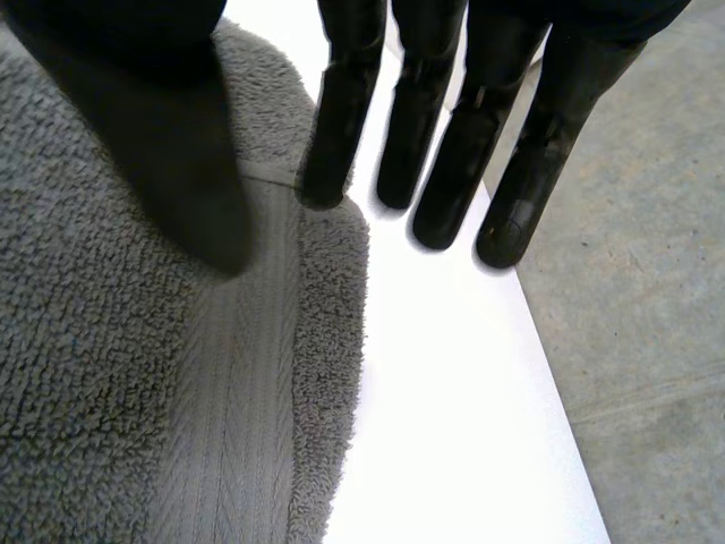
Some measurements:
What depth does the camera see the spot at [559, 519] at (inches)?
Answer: 16.4
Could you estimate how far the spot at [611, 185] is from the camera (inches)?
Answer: 23.9
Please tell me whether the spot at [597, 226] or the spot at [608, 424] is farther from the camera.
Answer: spot at [597, 226]
